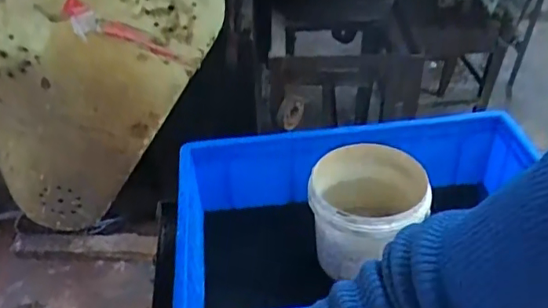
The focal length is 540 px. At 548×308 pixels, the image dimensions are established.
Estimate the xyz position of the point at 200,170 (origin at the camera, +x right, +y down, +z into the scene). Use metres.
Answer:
(-0.120, 0.028, 0.891)

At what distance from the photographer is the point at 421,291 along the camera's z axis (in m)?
0.295

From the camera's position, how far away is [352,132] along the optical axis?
87.6 cm

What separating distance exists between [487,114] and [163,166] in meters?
0.820

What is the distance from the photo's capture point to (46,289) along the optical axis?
65.71 inches

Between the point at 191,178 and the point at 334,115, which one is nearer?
the point at 191,178

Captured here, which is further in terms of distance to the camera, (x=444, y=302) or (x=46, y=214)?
(x=46, y=214)

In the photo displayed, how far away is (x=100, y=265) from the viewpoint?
5.315 feet

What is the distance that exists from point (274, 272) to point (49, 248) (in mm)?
1130

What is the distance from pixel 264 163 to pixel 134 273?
870mm

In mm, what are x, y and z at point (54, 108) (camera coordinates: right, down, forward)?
(-518, -108, 1282)

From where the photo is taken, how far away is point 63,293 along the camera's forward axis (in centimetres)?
166.2

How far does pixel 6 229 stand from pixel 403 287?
1.677 meters

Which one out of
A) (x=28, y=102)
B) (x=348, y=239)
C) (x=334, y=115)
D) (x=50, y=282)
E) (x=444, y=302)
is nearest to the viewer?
(x=444, y=302)

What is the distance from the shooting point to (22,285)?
5.110 feet

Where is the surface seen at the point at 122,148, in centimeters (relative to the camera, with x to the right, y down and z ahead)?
(-37.9, -1.5, 136.2)

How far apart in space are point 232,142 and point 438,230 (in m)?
0.579

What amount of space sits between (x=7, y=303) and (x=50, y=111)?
2.137 feet

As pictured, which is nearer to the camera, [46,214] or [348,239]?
[348,239]

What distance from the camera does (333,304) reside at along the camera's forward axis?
32.8cm

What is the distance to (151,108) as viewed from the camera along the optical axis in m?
1.281

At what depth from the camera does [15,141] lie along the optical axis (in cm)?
133.8

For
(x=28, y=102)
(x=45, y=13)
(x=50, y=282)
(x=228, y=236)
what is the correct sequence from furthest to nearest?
(x=50, y=282), (x=28, y=102), (x=45, y=13), (x=228, y=236)
